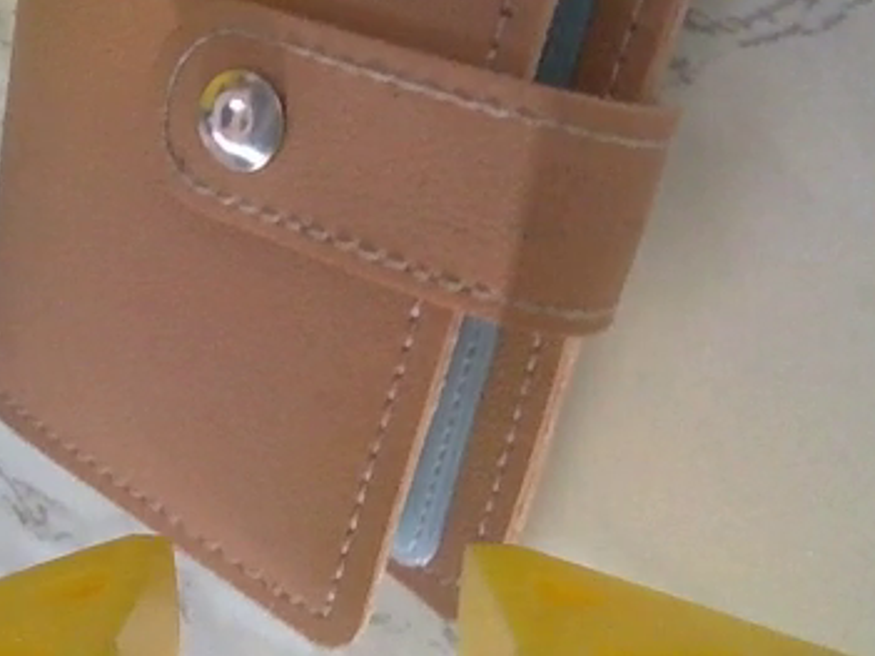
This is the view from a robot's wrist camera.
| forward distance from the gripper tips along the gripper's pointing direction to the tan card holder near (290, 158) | 1.6 centimetres |
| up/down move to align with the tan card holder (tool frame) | up: 3.8 centimetres |
